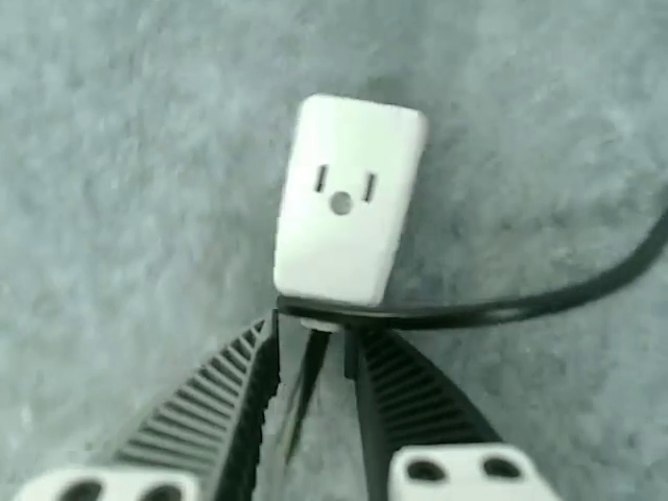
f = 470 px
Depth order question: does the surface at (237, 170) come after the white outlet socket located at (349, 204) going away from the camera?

yep

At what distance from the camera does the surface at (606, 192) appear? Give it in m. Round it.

Estimated at 0.12 metres.

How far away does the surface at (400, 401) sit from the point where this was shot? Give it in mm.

About 92 millimetres from the camera.

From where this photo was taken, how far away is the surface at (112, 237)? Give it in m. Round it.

Looks like 0.14 metres.

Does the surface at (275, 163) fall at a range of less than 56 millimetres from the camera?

nope

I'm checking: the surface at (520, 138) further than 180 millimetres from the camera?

nope

